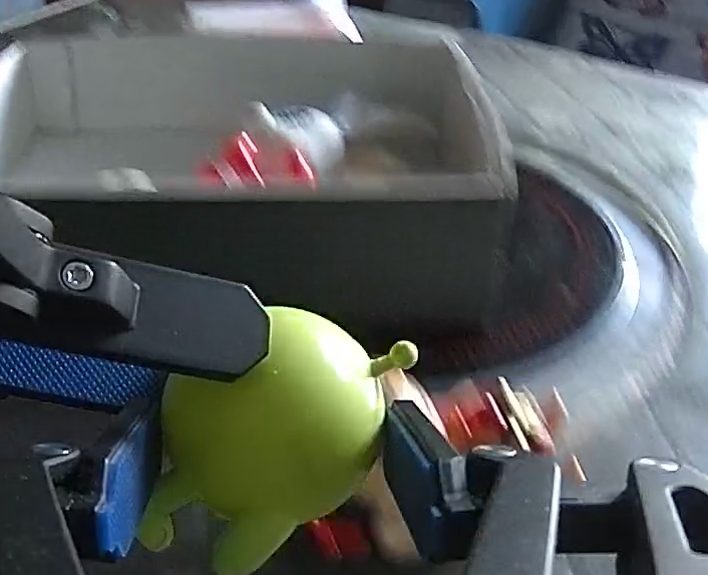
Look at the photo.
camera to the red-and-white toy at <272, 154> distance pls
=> The camera is 35.8 cm from the red-and-white toy at <272, 154>.
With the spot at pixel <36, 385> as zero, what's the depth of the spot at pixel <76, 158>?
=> It's 28.3 cm farther away.
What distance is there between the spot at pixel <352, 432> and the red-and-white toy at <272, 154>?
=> Close to 24.7 cm.
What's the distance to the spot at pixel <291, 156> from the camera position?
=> About 35.8 cm.
